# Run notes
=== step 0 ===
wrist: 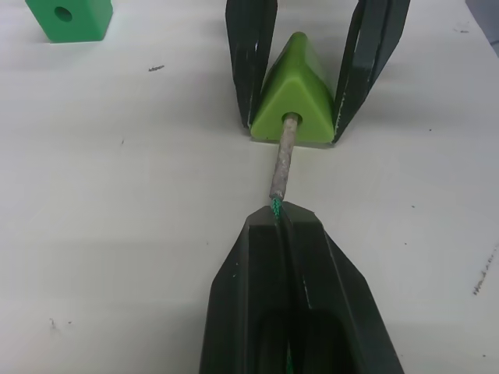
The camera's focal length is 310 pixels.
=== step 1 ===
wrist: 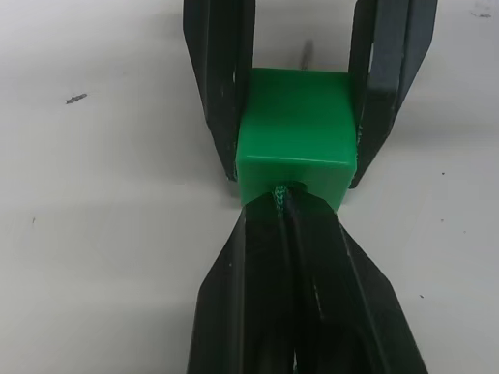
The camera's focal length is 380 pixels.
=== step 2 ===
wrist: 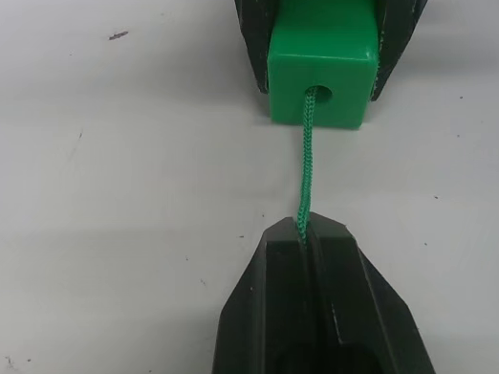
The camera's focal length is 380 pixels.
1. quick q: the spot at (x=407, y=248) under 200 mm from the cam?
Yes.
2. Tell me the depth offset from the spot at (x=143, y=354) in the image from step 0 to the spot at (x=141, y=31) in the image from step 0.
Approximately 83 mm.
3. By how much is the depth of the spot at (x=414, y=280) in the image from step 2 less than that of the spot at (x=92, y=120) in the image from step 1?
37 mm.
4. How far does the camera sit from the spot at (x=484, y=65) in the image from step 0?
Approximately 141 mm.
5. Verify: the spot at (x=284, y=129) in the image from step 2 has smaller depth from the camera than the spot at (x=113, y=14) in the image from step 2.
Yes.
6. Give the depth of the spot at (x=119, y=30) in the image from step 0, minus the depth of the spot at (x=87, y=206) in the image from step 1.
52 mm.
